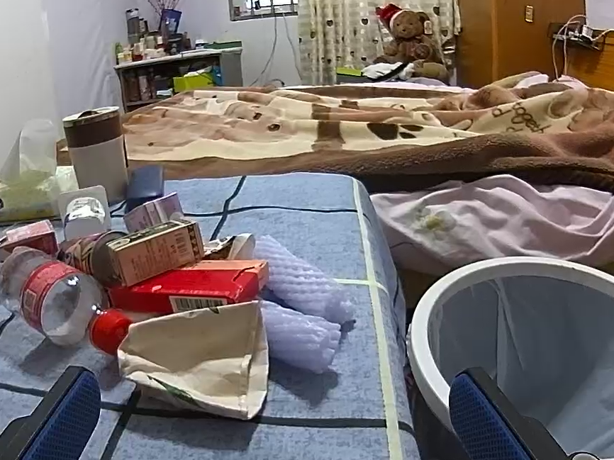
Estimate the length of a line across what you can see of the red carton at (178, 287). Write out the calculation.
True size ≈ 12.1 cm
Edges: (110, 298), (267, 275)
Size in pixels = √((267 - 110)² + (298 - 275)²) = 159 px
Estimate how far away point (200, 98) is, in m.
1.697
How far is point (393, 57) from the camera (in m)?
2.476
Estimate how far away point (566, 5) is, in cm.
155.3
